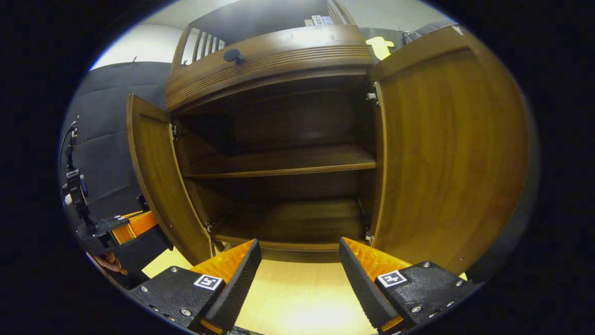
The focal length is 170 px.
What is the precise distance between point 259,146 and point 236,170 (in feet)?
0.996

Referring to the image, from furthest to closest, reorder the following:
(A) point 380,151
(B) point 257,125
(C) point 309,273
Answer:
(B) point 257,125
(C) point 309,273
(A) point 380,151

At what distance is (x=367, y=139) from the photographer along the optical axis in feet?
1.304

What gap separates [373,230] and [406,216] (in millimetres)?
174

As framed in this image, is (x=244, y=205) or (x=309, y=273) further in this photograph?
(x=244, y=205)

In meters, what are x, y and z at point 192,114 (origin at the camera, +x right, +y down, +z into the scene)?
(-0.373, -0.214, 0.459)

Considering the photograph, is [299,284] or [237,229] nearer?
[299,284]

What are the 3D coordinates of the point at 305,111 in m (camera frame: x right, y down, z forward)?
(0.032, -0.259, 0.629)

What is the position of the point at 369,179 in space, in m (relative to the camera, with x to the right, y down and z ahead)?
(0.202, 0.038, 0.417)

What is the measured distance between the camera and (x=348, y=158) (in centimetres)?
39.7

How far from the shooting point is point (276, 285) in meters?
0.371

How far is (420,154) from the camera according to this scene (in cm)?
16.5

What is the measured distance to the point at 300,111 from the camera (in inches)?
24.91

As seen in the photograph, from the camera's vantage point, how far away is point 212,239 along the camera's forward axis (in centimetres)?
49.1

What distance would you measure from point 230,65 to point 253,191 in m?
0.660

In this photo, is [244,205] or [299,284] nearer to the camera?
[299,284]

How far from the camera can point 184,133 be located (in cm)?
43.3

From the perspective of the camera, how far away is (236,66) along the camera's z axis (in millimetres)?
288

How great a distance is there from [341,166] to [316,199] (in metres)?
0.430

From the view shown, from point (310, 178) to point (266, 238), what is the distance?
365mm

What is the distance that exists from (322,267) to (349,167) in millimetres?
391

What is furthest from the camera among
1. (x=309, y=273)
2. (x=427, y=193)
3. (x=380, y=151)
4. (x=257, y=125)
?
(x=257, y=125)

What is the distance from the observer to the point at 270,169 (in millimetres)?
391
